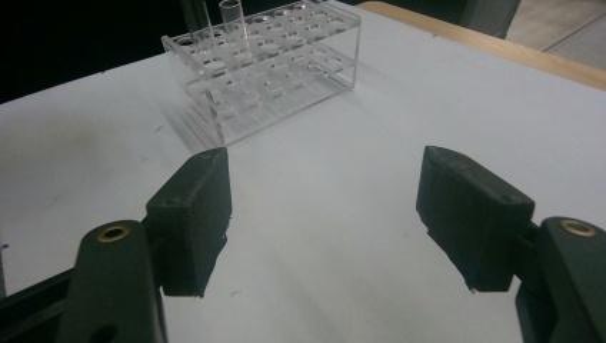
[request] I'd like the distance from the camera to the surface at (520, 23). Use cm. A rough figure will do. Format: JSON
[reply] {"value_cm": 212}
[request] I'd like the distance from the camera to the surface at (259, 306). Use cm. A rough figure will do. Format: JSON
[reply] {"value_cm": 17}
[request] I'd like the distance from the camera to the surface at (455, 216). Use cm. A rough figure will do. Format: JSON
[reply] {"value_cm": 8}
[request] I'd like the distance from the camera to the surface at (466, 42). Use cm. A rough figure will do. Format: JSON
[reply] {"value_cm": 44}
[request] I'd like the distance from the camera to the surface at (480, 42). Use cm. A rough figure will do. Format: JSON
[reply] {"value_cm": 44}
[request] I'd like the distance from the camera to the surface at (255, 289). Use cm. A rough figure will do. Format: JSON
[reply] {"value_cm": 18}
